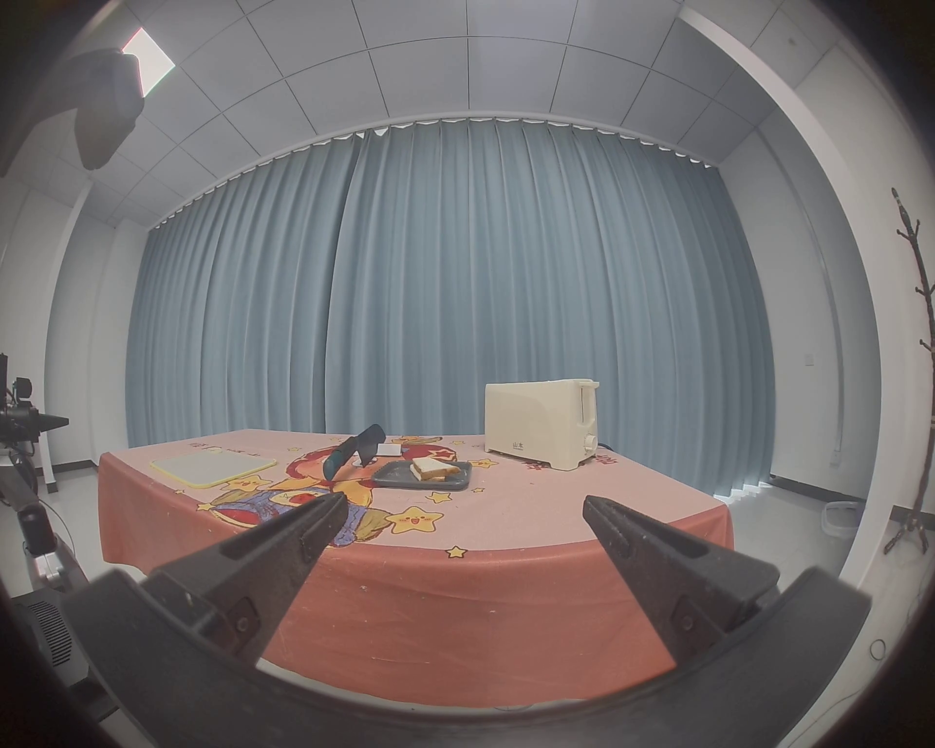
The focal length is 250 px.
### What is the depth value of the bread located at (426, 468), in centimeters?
About 38 cm from the camera.

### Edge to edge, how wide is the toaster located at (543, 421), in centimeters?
roughly 15 cm

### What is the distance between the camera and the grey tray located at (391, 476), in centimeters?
Somewhere near 39 cm.

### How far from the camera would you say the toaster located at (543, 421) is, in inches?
18 in from the camera.

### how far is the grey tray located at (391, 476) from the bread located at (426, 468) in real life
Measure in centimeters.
Roughly 7 cm in a straight line.

